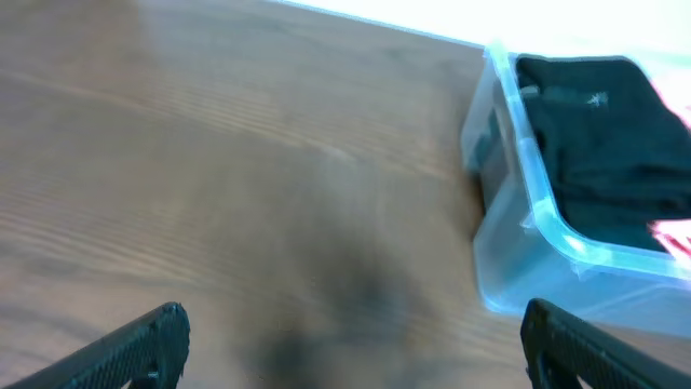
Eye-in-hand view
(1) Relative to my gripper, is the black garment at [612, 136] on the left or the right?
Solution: right
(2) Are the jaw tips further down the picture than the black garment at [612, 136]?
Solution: yes
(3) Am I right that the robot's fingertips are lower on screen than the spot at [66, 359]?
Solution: no
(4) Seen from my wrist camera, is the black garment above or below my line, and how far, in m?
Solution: 0.004m up
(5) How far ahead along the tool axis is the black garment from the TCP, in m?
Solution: 0.161m
